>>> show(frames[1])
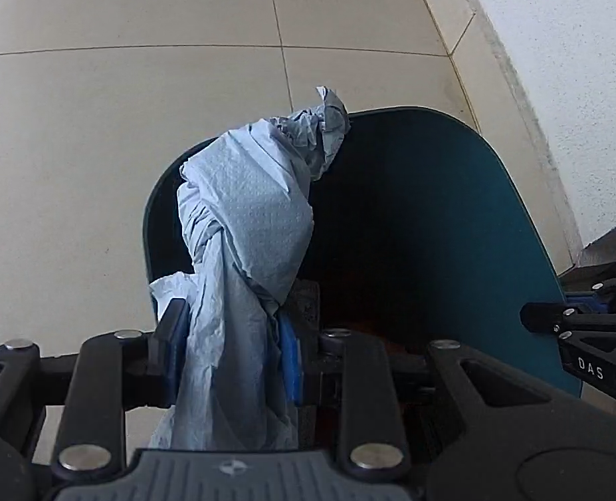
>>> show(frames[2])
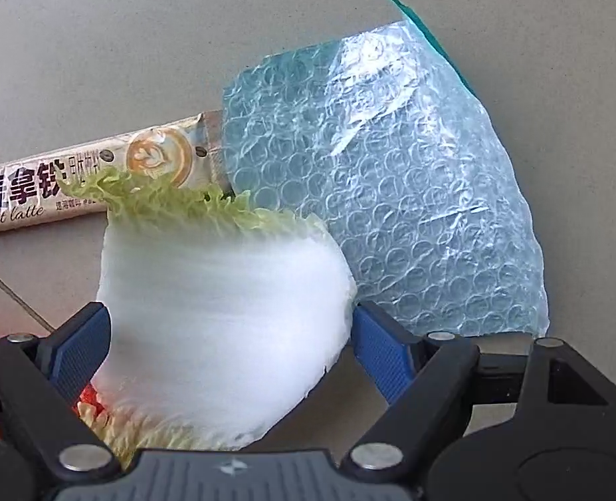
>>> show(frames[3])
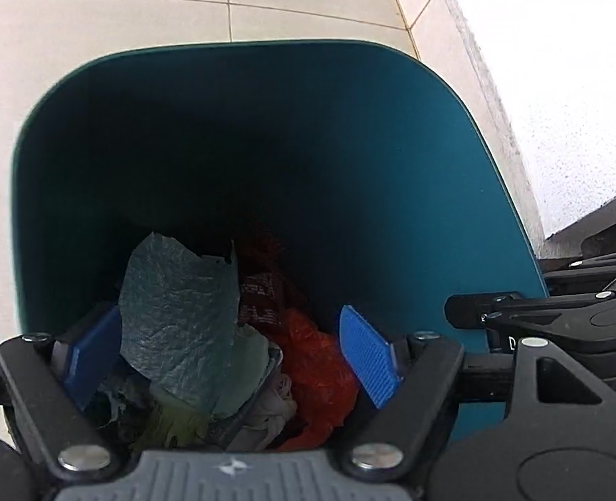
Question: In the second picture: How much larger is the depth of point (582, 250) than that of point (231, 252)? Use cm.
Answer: 3.1

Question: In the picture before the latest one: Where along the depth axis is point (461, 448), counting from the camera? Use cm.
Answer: 6.6

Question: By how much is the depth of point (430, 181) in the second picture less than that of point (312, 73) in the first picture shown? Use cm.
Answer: 49.2

